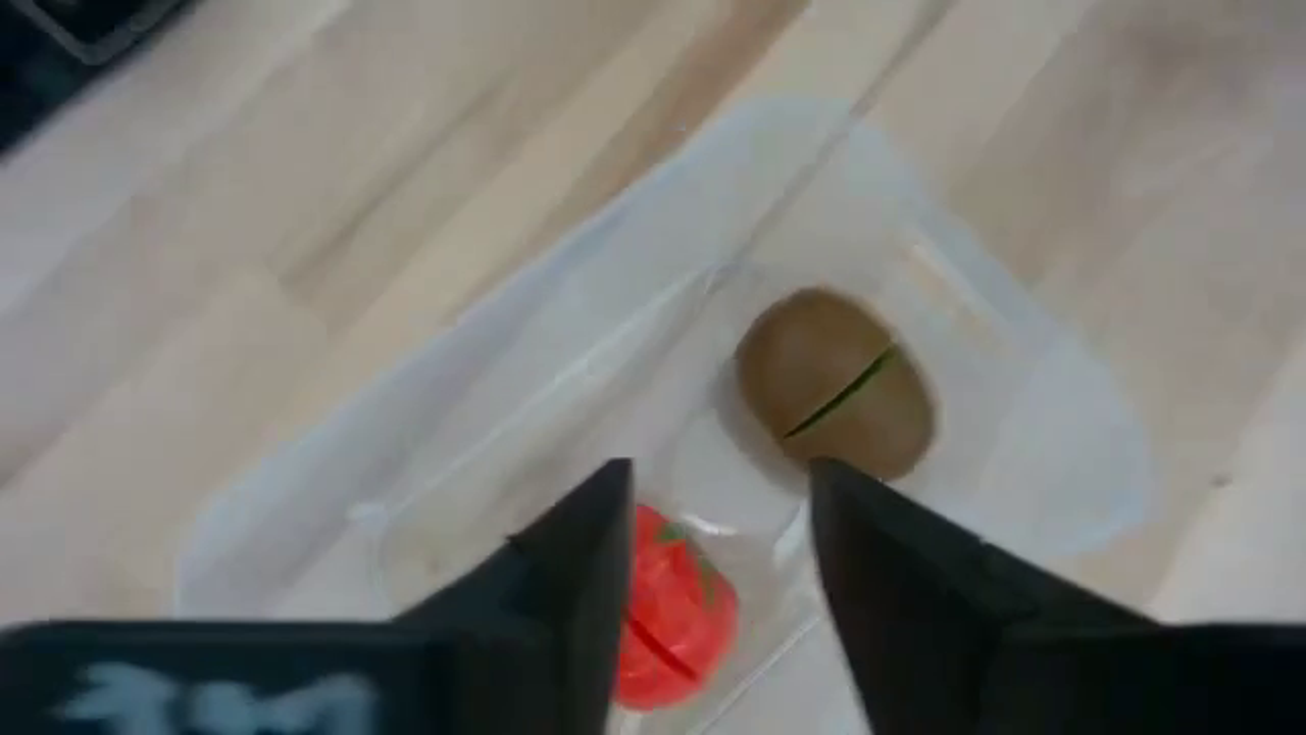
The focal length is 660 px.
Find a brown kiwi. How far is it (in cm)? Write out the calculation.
Position in the image: (835, 384)
Endpoints: (762, 318), (912, 468)
Apparent size = sqrt((912 - 762)^2 + (468 - 318)^2) = 212 px
Physical size: about 6.4 cm
Depth = focal length * physical size / apparent size = 660 * 6.4 / 212 = 19.9 cm
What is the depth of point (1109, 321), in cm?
24.9
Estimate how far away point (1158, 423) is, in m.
0.24
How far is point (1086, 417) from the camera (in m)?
0.24
